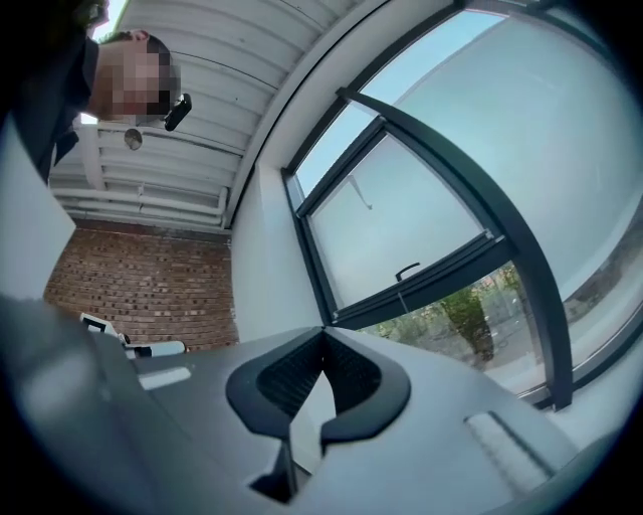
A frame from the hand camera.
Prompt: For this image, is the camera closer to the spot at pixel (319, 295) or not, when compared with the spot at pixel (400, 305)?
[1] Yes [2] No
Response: 2

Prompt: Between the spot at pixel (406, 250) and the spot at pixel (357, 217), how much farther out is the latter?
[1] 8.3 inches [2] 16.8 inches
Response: 1

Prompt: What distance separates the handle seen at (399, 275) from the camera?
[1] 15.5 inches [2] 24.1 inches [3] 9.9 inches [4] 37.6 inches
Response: 2

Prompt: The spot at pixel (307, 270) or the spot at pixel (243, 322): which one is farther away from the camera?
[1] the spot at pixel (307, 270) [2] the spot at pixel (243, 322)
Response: 2

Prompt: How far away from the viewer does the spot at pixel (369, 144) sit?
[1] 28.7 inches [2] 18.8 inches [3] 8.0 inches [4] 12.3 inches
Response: 1

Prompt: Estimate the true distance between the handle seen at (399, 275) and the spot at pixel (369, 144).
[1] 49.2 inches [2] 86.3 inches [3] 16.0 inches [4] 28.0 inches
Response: 4

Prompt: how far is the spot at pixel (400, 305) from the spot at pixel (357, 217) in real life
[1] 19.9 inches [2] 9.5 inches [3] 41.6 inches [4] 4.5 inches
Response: 1

